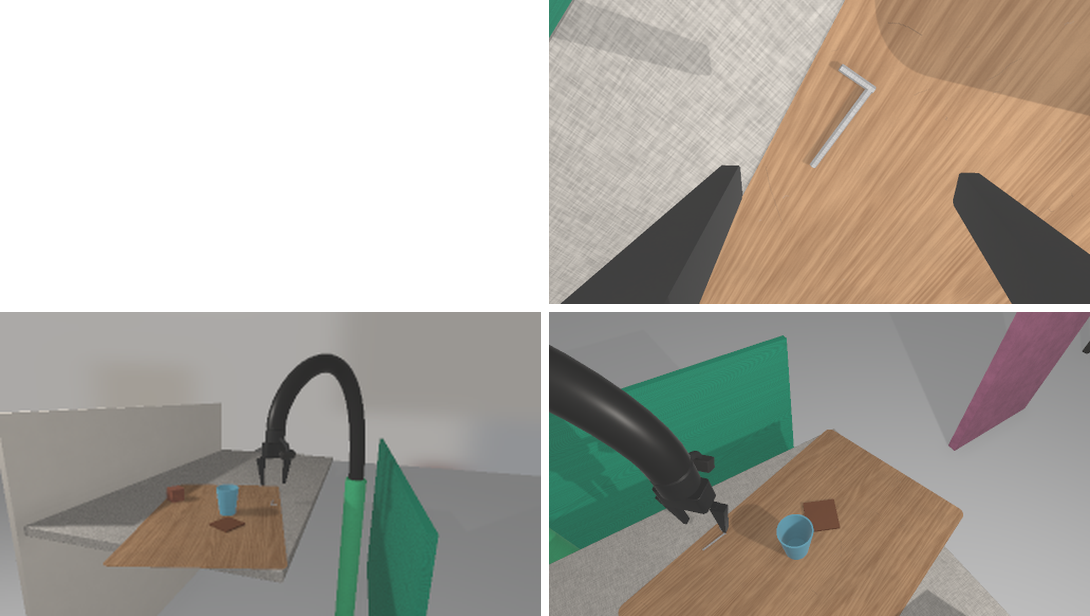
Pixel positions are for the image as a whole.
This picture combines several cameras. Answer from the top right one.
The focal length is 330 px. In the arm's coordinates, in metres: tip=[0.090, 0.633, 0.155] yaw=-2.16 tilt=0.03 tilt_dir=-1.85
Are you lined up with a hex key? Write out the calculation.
Hex key: pixel (850, 113)
Spot straight below the gripper: (838, 121)
Offset right in the image ≈ 0.006 m
Offset up in the image ≈ 0.007 m
Image right, in the arm's axes = (cos(yaw), sin(yaw)) = (cos(-2.16), sin(-2.16)) = (-0.556, -0.831)
Image up, in the arm's axes = (-sin(yaw), cos(yaw)) = (0.831, -0.556)
Move = offset right × image right + offset up × image up = 0.006 × (-0.556, -0.831) + 0.007 × (0.831, -0.556) = (0.002, -0.009) m
New position = tip + move = (0.090, 0.633) + (0.002, -0.009) = (0.092, 0.624) m
Length of the move = √(0.002² + (-0.009)²) = 0.009 m
Lined up (within 0.02 m)? 0.009 < 0.02, so yes
